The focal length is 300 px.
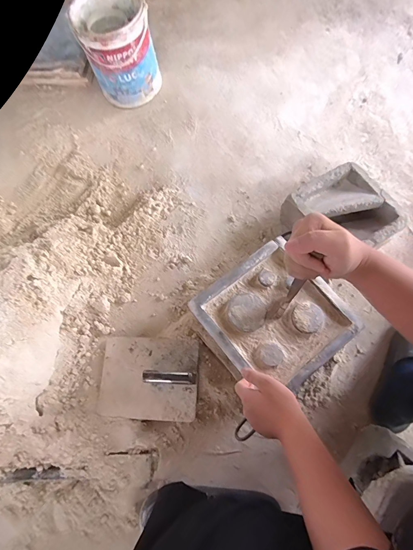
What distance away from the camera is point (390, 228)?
64.1 cm

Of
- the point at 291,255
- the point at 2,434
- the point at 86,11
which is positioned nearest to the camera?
the point at 291,255

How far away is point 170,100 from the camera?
0.880 m

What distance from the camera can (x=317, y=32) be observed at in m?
0.963

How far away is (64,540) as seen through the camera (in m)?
0.521

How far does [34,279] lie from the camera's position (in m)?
0.614

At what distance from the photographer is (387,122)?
858 mm

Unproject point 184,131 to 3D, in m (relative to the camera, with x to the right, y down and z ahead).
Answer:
(-0.058, -0.381, 0.848)

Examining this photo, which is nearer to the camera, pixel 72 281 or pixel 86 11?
pixel 72 281

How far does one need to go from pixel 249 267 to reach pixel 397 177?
0.523 m

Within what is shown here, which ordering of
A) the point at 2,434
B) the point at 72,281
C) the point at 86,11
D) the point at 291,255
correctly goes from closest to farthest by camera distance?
1. the point at 291,255
2. the point at 2,434
3. the point at 72,281
4. the point at 86,11

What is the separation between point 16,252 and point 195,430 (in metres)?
0.532

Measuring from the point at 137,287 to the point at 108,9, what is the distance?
681 millimetres

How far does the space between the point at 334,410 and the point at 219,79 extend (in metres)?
0.904

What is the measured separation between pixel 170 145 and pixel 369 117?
21.77 inches

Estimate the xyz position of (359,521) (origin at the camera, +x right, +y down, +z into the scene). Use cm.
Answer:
(14.2, 22.9, 25.4)

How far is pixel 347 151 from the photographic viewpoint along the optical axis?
831 mm

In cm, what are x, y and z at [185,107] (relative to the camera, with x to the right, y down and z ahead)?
(-5.6, -45.1, 86.9)

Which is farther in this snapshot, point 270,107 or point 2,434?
point 270,107

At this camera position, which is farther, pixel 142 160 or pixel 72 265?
pixel 142 160

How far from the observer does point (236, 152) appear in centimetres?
82.4

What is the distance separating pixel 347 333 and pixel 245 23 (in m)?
0.984

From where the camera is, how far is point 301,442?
0.333 metres
